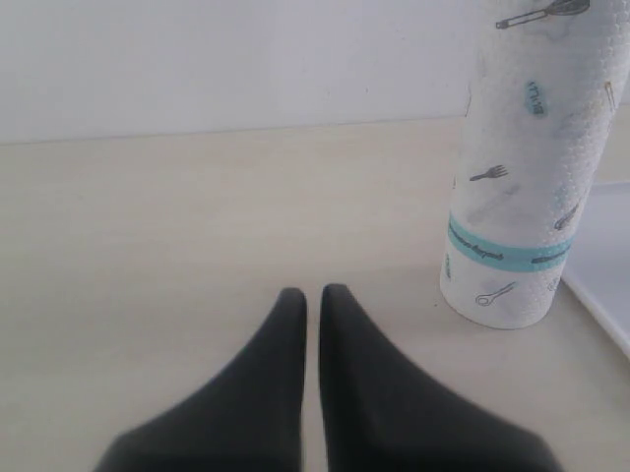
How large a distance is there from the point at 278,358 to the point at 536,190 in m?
0.251

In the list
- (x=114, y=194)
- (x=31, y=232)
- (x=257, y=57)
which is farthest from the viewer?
(x=257, y=57)

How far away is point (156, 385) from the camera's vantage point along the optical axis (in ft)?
1.062

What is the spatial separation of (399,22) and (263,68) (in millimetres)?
185

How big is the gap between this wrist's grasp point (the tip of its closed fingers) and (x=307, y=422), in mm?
206

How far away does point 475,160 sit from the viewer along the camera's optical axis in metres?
0.300

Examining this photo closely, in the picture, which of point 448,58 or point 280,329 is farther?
point 448,58

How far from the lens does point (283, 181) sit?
559 millimetres

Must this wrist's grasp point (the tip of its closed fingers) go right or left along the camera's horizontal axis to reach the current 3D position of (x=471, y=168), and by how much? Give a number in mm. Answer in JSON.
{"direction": "right", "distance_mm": 98}

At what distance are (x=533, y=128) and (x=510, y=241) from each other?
7.9 cm

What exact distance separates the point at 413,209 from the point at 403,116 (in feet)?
0.812

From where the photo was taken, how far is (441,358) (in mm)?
334

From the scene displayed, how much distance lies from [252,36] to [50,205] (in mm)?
313

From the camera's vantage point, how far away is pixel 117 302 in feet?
1.293

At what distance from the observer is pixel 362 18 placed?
61.9cm

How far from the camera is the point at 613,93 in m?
0.258

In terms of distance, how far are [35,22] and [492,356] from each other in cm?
62.1

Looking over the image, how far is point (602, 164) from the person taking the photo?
1.848 ft

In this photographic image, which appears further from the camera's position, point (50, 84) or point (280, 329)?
point (50, 84)

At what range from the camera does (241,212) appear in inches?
19.83

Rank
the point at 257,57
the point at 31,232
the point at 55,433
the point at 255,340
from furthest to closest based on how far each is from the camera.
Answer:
the point at 257,57
the point at 31,232
the point at 55,433
the point at 255,340

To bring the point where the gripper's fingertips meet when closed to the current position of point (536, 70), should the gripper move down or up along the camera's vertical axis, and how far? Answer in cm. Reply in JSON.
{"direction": "up", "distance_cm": 10.6}

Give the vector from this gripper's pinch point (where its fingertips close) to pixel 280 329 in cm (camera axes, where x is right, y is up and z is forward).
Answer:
(-0.8, 1.0, -2.8)

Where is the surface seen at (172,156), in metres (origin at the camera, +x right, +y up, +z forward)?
(-0.181, 0.074, 0.626)

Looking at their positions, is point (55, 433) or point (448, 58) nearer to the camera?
point (55, 433)

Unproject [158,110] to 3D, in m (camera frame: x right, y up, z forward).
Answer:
(-0.211, 0.142, 0.667)

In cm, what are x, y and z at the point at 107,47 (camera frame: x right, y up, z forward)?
(-25.8, 21.0, 61.6)
